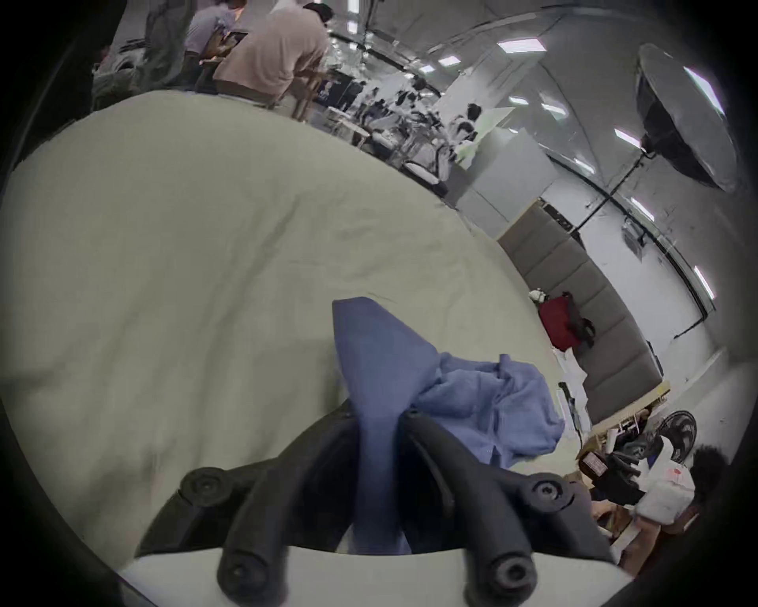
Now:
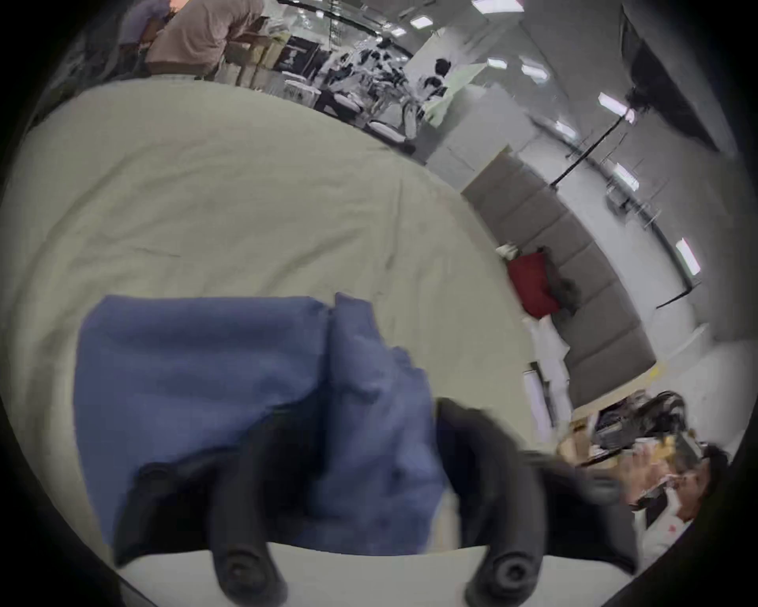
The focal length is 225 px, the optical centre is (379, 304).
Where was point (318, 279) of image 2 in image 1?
[461, 325]
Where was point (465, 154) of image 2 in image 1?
[492, 196]
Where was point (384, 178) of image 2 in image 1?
[457, 242]
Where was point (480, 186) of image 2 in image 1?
[513, 236]
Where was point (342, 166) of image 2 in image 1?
[434, 235]
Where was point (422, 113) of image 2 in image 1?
[454, 156]
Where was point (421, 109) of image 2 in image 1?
[453, 152]
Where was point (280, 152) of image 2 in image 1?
[402, 224]
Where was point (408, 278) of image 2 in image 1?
[491, 323]
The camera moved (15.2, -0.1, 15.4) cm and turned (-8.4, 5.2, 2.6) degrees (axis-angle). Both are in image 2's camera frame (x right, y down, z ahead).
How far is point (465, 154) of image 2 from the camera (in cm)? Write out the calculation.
In image 1: (492, 196)
Lens distortion: too large to triangulate
Depth: about 249.6 cm
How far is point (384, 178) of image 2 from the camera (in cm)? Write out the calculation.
In image 1: (457, 242)
Lens distortion: too large to triangulate
Depth: about 45.7 cm
